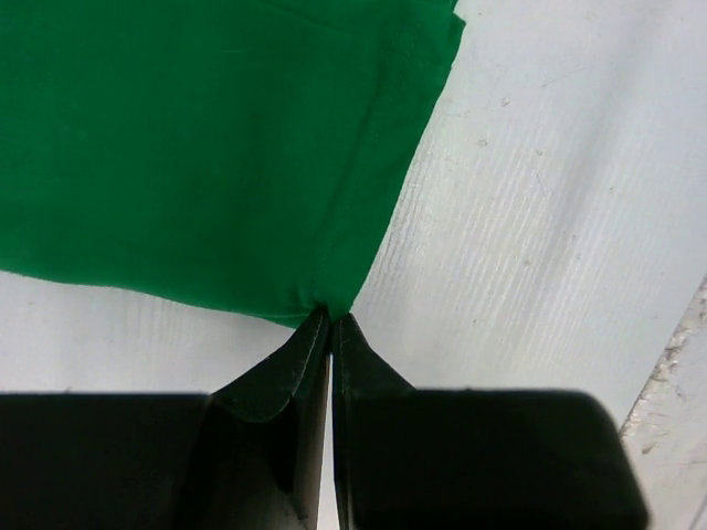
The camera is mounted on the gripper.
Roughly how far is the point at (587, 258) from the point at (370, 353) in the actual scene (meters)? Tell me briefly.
It comes to 0.147 metres.
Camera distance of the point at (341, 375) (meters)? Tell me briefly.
Roughly 0.091 metres.
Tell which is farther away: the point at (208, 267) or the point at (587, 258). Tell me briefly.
Probably the point at (587, 258).
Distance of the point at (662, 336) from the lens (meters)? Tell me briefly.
Somewhere near 0.230 metres.
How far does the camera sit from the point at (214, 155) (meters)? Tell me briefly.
0.147 metres, roughly.
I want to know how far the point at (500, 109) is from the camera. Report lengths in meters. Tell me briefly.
Estimated at 0.168 metres.
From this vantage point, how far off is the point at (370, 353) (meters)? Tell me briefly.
0.103 metres, roughly.
